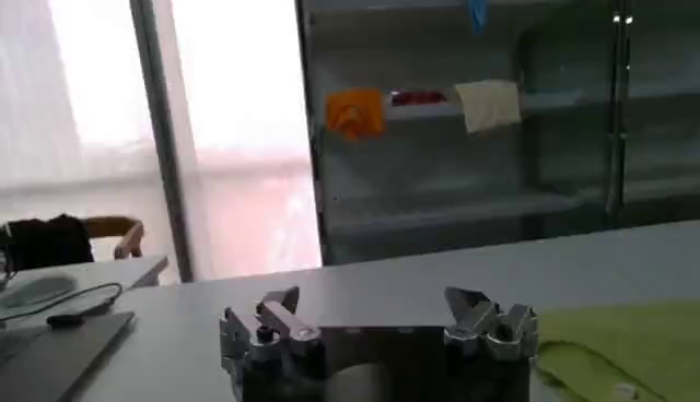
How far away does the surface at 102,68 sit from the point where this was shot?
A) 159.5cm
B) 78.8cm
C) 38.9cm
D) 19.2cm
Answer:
A
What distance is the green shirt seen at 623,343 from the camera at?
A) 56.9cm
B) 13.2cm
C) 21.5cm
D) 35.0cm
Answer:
D
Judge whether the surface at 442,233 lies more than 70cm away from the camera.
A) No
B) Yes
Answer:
B
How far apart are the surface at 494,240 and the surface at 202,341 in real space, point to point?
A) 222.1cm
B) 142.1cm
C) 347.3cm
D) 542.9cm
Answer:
B
